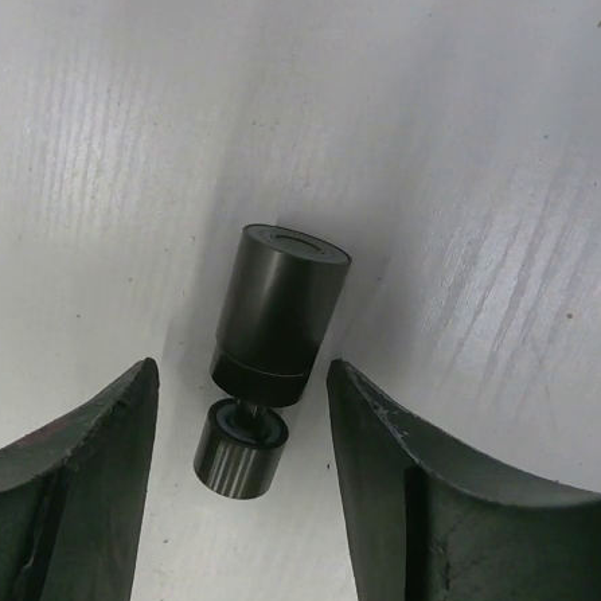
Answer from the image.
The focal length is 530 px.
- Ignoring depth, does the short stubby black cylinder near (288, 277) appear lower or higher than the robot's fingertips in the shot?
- higher
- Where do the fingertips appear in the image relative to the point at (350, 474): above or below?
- above
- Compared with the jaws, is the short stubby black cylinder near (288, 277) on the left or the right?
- right
